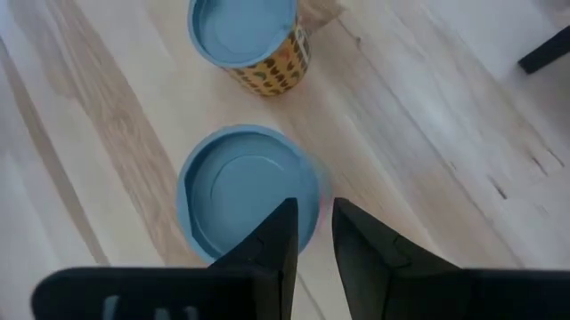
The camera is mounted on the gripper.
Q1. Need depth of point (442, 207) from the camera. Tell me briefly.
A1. The depth of point (442, 207) is 184 mm.

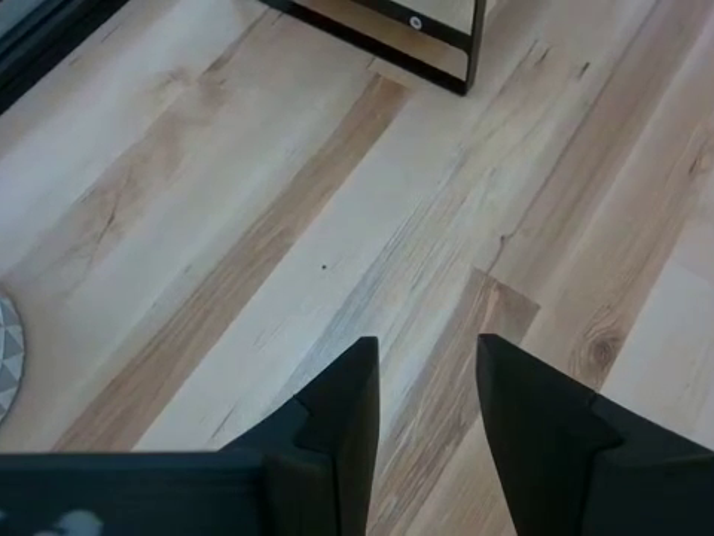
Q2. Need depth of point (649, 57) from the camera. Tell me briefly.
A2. The depth of point (649, 57) is 301 mm.

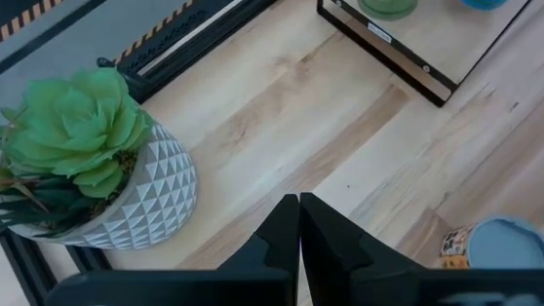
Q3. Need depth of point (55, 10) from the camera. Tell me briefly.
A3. The depth of point (55, 10) is 1661 mm.

